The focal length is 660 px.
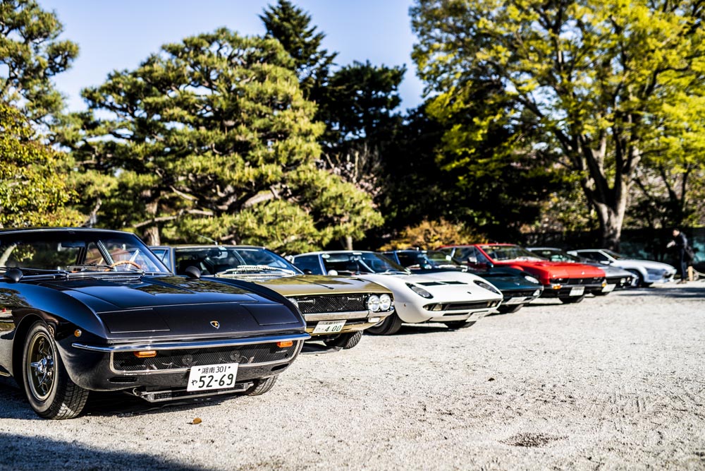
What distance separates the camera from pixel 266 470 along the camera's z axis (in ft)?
11.3

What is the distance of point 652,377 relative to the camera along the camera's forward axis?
5766mm

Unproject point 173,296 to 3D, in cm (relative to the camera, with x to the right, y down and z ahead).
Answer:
(-127, 44, 468)

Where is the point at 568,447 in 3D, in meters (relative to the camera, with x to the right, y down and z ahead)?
(1.25, 1.22, 3.79)

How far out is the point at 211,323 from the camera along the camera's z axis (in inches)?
174

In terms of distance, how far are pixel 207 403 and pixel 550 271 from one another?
946cm

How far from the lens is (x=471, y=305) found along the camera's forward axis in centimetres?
920

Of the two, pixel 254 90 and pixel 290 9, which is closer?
pixel 254 90

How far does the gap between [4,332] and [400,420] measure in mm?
2963

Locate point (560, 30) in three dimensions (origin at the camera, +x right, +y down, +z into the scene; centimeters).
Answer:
(757, -743, 2386)

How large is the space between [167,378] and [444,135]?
23761mm

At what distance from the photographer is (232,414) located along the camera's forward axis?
471 centimetres

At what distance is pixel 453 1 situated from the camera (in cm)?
2469

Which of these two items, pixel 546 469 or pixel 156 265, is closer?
pixel 546 469

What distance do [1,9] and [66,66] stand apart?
8.60ft

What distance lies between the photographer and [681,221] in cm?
2838

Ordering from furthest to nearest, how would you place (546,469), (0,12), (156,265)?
(0,12) → (156,265) → (546,469)

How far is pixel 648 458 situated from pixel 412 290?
5.50m

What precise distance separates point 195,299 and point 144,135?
20152mm

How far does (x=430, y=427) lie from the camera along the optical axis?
168 inches

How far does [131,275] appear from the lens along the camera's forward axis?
5500 millimetres

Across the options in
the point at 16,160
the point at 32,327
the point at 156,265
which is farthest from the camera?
the point at 16,160
